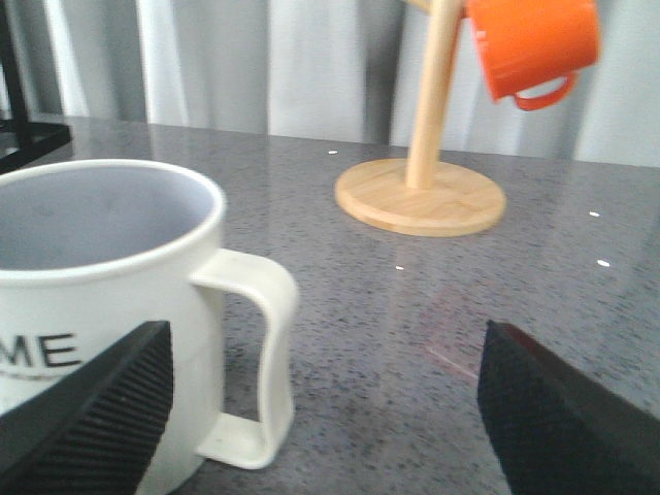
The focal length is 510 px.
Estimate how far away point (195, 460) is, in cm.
17.6
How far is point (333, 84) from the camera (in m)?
0.51
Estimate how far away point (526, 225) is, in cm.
37.3
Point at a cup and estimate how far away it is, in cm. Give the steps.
Position in the image: (532, 41)
Endpoints: (480, 55), (597, 55)
Size in pixels = 597 - 480 = 117 px
Real size ~ 7.2 cm
Distance = focal length * real size / size in pixels = 510 * 7.2 / 117 = 31.4 cm
